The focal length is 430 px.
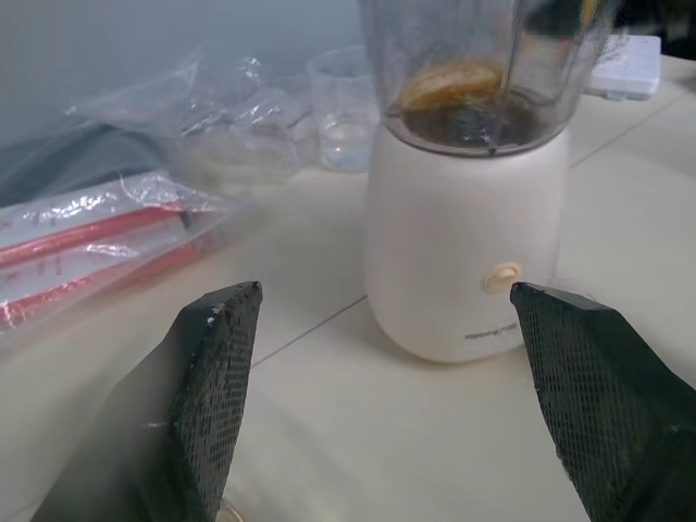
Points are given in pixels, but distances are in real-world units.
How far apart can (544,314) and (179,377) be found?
6.9 cm

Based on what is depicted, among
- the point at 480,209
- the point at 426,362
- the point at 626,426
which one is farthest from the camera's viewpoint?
the point at 426,362

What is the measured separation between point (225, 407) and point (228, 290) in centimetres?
2.5

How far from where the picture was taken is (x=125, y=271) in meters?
0.350

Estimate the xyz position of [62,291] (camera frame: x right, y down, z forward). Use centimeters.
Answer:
(-22.2, 2.4, 33.3)

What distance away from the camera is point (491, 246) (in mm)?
233

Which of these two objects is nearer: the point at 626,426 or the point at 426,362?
the point at 626,426

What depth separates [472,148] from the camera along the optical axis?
0.213m

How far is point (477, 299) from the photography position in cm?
25.7

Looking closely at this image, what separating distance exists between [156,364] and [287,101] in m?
0.468

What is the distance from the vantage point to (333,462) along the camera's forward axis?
9.89 inches

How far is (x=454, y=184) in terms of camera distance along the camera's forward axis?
21.6 centimetres

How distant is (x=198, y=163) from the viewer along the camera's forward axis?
0.453 meters

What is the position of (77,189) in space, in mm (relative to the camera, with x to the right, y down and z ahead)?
(-239, -64, 380)

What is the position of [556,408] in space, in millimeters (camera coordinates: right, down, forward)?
(40, 28, 82)

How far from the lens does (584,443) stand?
2.83 inches

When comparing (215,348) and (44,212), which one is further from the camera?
(44,212)

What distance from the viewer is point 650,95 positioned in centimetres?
54.9

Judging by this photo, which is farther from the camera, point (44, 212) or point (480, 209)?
point (44, 212)

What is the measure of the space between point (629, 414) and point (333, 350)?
0.259 m

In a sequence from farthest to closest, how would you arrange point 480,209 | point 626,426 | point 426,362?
point 426,362 > point 480,209 > point 626,426

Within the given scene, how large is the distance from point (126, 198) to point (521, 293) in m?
0.367

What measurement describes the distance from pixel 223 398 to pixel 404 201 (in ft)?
0.586
